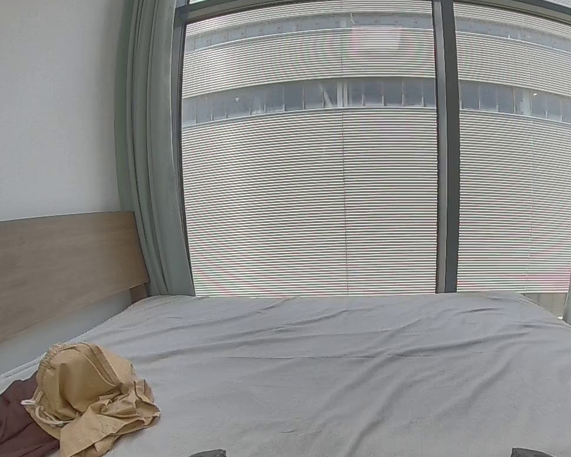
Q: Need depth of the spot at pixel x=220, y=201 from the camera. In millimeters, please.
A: Approximately 1724 millimeters
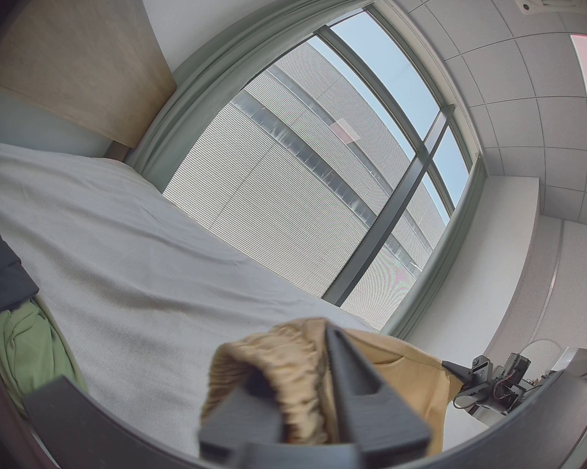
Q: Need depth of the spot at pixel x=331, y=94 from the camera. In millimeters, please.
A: Approximately 1104 millimeters
